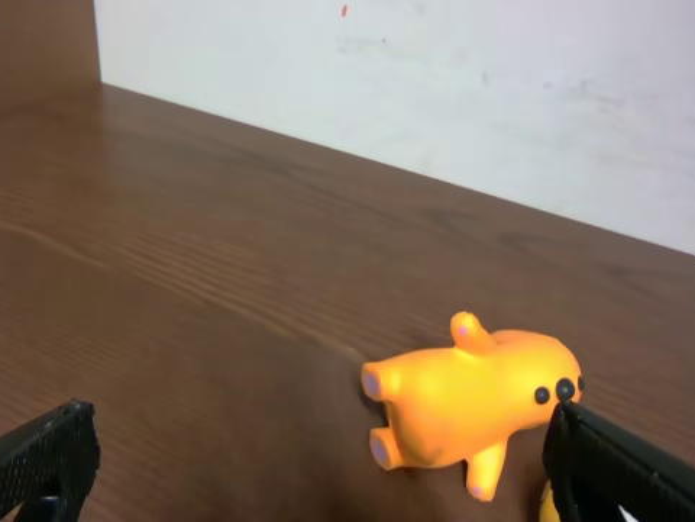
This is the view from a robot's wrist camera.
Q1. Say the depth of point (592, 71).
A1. Around 51.2 centimeters

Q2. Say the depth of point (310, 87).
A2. Around 60.1 centimeters

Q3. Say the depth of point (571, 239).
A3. Around 55.5 centimeters

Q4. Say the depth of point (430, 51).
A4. Around 54.3 centimeters

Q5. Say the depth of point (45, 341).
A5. Around 29.3 centimeters

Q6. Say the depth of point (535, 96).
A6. Around 53.9 centimeters

